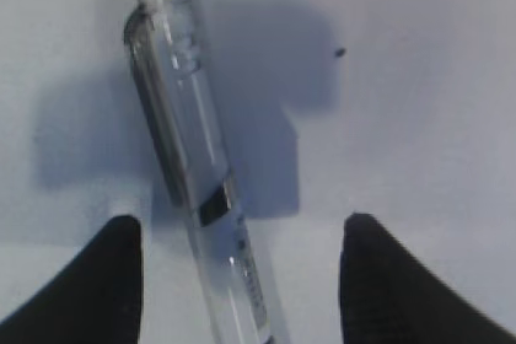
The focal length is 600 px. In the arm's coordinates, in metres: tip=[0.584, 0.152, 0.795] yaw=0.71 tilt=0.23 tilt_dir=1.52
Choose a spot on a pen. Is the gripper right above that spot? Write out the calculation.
Pen: pixel (195, 170)
Where the gripper would land: (235, 237)
Error right in the picture ≈ -0.009 m
Error up in the picture ≈ 0.016 m
Picture right, in the arm's axes = (cos(yaw), sin(yaw)) = (cos(0.71), sin(0.71)) = (0.758, 0.652)
Picture up, in the arm's axes = (-sin(yaw), cos(yaw)) = (-0.652, 0.758)
Move = error right * picture right + error up * picture up = -0.009 * (0.758, 0.652) + 0.016 * (-0.652, 0.758) = (-0.017, 0.006) m
Target = tip + move = (0.584, 0.152) + (-0.017, 0.006) = (0.567, 0.158) m
Length of the move = sqrt((-0.017)^2 + 0.006^2) = 0.018 m
Lined up (within 0.02 m)? 0.018 < 0.02, so yes
